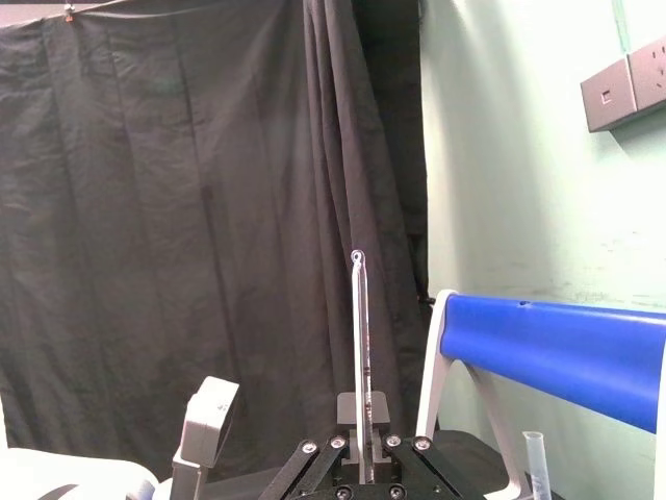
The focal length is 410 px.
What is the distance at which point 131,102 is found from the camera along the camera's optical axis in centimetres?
118.1

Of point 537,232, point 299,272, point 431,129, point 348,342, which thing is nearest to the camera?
point 537,232

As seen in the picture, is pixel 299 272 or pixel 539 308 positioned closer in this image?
pixel 539 308

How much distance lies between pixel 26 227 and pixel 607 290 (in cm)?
145.8

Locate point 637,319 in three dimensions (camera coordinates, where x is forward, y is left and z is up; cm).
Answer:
(25.3, -18.7, -3.9)

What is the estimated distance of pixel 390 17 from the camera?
117.2cm

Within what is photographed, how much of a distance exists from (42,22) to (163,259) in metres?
0.796

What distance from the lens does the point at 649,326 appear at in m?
0.244

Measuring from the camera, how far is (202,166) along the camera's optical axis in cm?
117.3

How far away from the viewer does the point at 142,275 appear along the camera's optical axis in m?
1.169

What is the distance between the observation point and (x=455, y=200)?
1192 mm

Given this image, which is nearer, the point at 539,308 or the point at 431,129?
the point at 539,308

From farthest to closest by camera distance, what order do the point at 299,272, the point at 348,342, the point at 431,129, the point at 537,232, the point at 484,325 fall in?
the point at 431,129 > the point at 299,272 > the point at 348,342 > the point at 537,232 > the point at 484,325

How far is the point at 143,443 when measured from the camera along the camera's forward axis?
1159 millimetres

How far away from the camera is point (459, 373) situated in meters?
1.219

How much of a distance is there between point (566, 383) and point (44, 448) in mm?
1397

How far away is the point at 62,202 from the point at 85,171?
112 millimetres

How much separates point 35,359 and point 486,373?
124.9cm

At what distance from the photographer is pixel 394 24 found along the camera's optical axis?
3.865 feet

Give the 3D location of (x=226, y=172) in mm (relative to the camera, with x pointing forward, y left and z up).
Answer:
(1173, 317, 242)

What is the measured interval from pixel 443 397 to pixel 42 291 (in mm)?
1259

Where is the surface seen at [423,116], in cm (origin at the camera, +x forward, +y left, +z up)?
(128.1, -26.9, 44.0)
